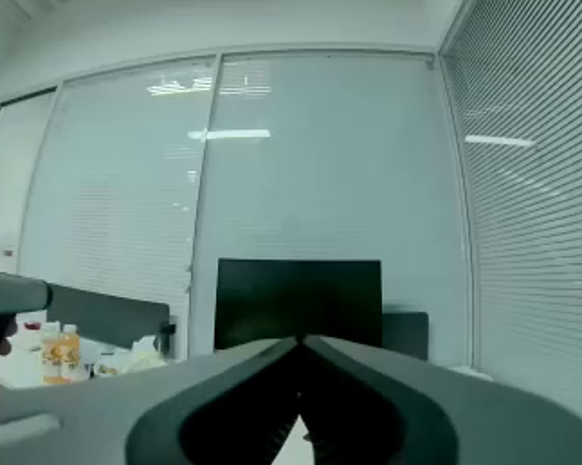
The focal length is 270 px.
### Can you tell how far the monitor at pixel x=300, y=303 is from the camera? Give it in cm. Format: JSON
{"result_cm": 94.7}

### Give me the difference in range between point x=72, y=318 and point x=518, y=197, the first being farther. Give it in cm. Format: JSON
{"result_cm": 43.3}

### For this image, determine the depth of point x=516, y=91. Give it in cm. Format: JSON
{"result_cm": 67.1}

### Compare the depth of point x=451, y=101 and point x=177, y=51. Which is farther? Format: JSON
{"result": "point x=177, y=51"}

